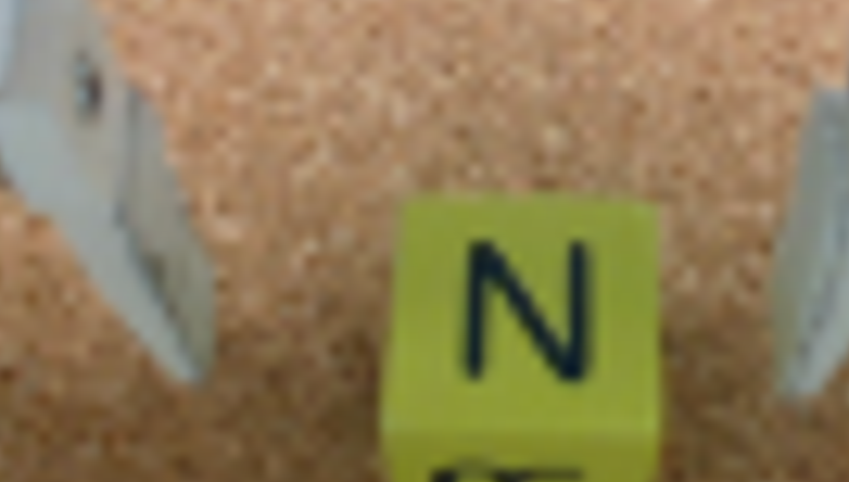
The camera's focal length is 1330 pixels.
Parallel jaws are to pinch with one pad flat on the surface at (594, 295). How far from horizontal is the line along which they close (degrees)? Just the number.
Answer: 87
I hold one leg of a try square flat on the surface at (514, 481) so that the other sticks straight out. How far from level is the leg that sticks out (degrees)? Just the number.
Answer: 1
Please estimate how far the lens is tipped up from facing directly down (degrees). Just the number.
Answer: 33
